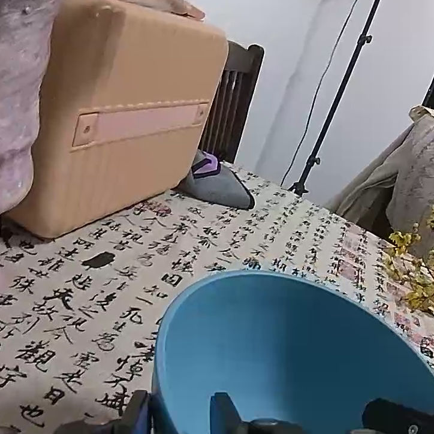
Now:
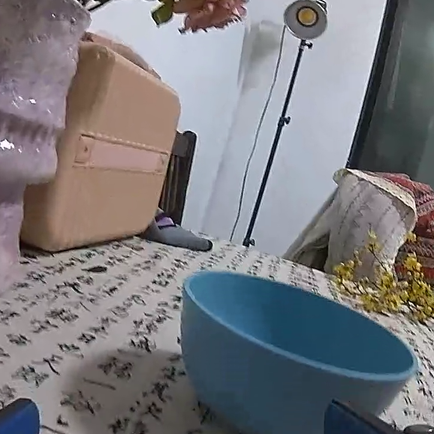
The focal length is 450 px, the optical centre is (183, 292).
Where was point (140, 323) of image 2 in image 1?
[124, 362]
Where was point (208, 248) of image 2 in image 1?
[250, 205]
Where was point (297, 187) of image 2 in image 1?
[372, 110]
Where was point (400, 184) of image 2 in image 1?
out of view
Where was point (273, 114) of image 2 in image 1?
[353, 30]
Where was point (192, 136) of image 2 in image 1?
[258, 50]
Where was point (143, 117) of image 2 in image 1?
[172, 71]
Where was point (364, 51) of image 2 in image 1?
out of view
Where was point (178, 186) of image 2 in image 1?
[239, 103]
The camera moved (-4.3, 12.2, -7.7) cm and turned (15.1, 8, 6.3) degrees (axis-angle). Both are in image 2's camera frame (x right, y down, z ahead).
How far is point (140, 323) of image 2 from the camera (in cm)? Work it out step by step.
In image 1: (124, 362)
Lens distortion: small
With the camera's turn undone = (124, 362) rotated by (-15.1, -8, -6.3) degrees = (66, 507)
Disparity in y = 507 - 323 = 184 px
Pixels from centre = 507 - 292 = 215 px
Depth = (focal length × move down - pixels from centre × move ahead) / disparity = (450 × 12.2 - 215 × (-7.7)) / 184 = (5490 - (-1655.5)) / 184 = 7145.5 / 184 = 38.8 cm
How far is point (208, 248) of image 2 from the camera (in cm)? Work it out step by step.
In image 1: (250, 205)
Lens distortion: small
With the camera's turn undone = (250, 205) rotated by (-15.1, -8, -6.3) degrees = (183, 322)
Disparity in y = 322 - 248 = 74 px
Pixels from centre = 322 - 292 = 30 px
Depth = (focal length × move down - pixels from centre × move ahead) / disparity = (450 × 12.2 - 30 × (-7.7)) / 74 = (5490 - (-231)) / 74 = 5721 / 74 = 77.3 cm
